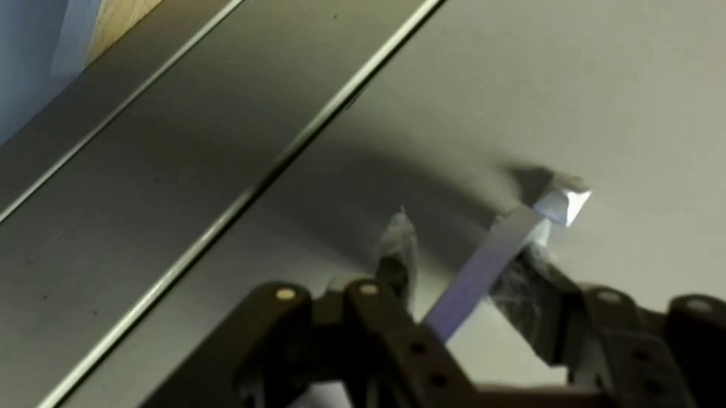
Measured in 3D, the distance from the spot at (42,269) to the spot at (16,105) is 10.1 centimetres.
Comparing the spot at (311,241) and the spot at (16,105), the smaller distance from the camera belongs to the spot at (311,241).
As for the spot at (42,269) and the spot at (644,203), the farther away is the spot at (42,269).
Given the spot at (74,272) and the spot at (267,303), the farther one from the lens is the spot at (74,272).
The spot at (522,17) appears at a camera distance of 23.5 centimetres.
